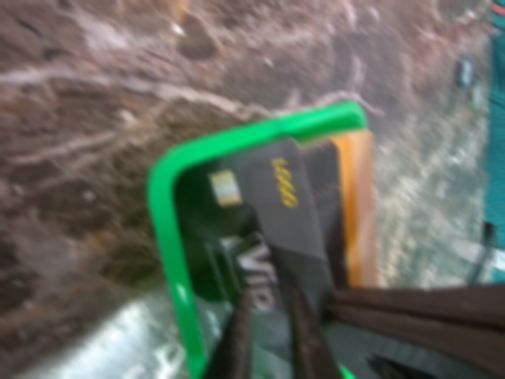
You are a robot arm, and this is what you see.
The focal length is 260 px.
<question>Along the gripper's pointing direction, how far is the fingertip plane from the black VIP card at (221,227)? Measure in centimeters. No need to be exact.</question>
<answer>1</answer>
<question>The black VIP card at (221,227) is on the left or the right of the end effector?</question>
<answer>left</answer>
